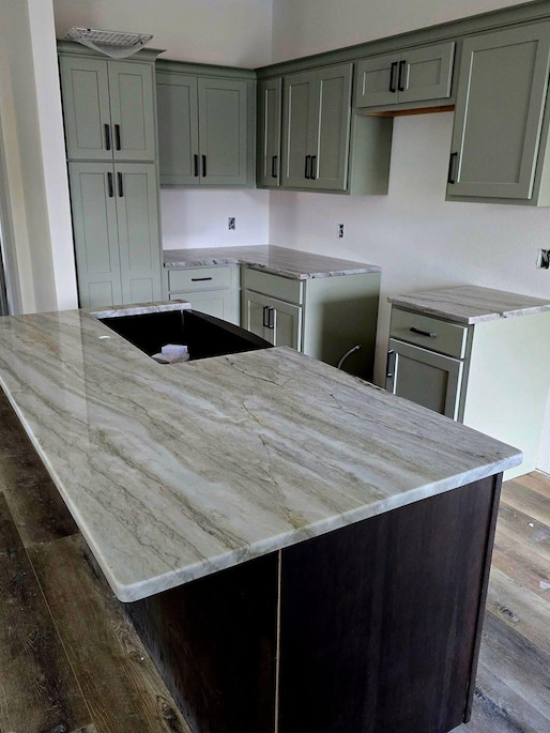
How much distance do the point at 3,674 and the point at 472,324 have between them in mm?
2216

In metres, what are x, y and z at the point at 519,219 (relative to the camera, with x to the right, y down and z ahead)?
(1.23, -0.74, 3.07)

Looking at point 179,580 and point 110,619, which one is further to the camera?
point 110,619

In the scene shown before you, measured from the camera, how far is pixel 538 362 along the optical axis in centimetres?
301

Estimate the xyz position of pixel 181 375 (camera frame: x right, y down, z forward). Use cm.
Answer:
(-28, 3, 181)

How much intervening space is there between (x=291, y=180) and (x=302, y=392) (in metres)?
2.85

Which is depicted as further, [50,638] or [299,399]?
[50,638]

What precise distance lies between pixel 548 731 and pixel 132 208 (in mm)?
3415

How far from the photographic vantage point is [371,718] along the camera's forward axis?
4.45ft

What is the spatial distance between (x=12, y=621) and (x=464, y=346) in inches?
83.2

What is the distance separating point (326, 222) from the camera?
4451mm

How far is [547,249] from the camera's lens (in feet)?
9.73

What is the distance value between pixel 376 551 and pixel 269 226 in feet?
13.6

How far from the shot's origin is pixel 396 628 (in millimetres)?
1333

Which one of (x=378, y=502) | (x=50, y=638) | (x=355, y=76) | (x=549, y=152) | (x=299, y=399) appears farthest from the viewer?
(x=355, y=76)

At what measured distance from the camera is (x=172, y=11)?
4331mm

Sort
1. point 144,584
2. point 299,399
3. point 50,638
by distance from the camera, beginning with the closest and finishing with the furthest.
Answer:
point 144,584
point 299,399
point 50,638

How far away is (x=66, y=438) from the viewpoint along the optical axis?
4.49 feet

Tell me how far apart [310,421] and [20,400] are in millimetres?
764

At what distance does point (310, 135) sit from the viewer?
13.0 ft

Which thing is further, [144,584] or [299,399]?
[299,399]

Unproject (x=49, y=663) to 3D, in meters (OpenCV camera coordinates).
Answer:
(-0.71, 0.94, 1.90)

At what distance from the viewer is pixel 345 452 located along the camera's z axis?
4.35 feet
